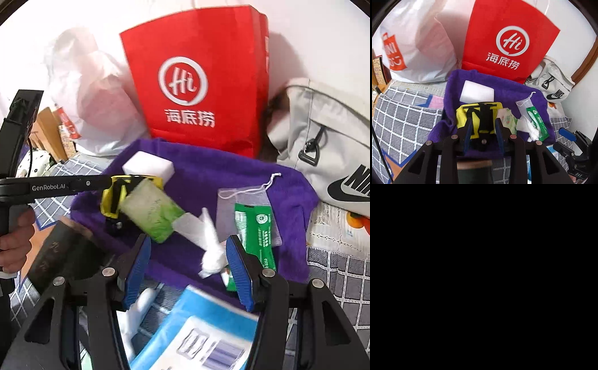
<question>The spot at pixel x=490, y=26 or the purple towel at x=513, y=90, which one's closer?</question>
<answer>The spot at pixel x=490, y=26, I think.</answer>
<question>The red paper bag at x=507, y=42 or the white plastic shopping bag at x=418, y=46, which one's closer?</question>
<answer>The white plastic shopping bag, I think.</answer>
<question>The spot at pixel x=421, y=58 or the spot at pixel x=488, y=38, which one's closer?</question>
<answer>The spot at pixel x=421, y=58, I think.</answer>
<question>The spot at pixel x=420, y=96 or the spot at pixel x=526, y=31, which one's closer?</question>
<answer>The spot at pixel x=526, y=31, I think.</answer>
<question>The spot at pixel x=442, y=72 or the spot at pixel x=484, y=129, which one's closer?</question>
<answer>The spot at pixel x=484, y=129, I think.</answer>
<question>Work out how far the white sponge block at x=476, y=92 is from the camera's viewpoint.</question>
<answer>8.1in, roughly.</answer>
